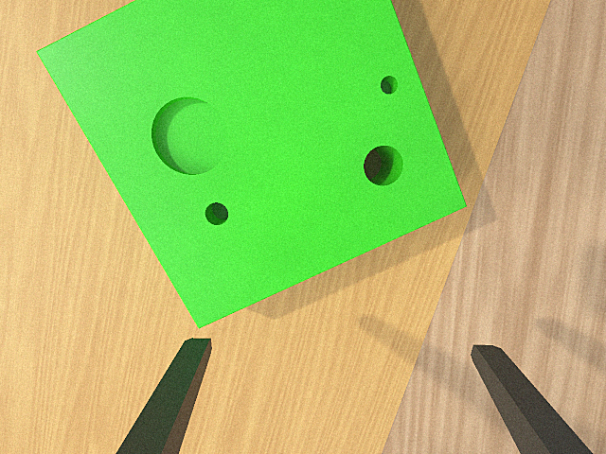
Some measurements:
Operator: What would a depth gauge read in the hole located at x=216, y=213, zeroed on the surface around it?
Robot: 1.1 centimetres
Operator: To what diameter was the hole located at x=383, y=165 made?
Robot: 1.3 centimetres
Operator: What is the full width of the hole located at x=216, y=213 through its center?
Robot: 0.8 centimetres
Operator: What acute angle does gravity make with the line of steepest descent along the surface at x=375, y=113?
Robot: 90°
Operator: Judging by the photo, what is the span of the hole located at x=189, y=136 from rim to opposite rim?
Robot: 2.4 centimetres
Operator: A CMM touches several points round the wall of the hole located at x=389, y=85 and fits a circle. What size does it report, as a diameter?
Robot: 0.5 centimetres
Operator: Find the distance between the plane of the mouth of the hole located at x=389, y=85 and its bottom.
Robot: 0.7 centimetres
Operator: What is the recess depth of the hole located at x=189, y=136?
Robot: 0.4 centimetres
